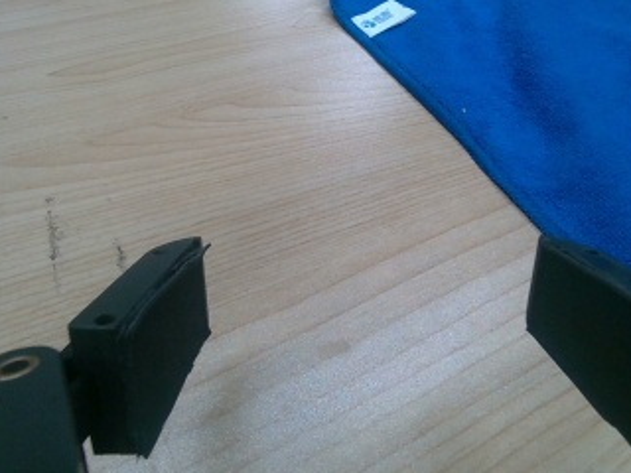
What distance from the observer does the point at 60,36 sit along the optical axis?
0.731ft

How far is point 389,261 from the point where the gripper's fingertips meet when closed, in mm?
42

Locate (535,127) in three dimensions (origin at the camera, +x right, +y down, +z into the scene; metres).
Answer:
(0.101, -0.050, 0.193)

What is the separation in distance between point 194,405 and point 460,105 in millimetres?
171

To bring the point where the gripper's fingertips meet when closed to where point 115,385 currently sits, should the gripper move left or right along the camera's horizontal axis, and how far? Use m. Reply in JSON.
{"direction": "left", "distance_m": 0.042}

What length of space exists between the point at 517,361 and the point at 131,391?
11.5 cm

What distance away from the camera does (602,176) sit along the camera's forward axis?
0.18 metres

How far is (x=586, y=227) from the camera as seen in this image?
0.16m

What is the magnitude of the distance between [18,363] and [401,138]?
16.3cm

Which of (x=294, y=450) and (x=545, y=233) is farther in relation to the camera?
(x=545, y=233)

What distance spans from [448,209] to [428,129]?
4.7 cm

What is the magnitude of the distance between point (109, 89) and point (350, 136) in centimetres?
11.5

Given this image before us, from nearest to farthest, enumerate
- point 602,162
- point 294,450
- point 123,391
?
point 123,391
point 294,450
point 602,162

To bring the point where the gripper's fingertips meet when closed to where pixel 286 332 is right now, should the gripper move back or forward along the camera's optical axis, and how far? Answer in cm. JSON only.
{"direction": "forward", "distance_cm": 2.3}

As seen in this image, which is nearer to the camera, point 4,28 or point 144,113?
point 144,113

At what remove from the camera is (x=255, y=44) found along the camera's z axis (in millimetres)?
227

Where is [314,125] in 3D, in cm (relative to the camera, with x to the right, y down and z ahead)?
(0.0, -5.0, 19.2)

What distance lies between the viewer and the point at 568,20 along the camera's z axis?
254mm

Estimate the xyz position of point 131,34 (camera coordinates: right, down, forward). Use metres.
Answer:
(-0.097, -0.107, 0.227)

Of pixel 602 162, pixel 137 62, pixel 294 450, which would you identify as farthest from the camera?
pixel 137 62

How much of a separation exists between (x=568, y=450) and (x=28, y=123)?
234 mm

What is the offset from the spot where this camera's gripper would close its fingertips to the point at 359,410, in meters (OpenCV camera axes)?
(0.001, 0.043, 0.010)

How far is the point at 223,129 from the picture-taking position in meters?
0.19

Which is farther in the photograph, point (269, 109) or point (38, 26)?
point (38, 26)

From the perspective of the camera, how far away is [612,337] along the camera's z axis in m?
0.07

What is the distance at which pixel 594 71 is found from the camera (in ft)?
0.73

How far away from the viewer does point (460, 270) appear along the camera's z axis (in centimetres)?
15.2
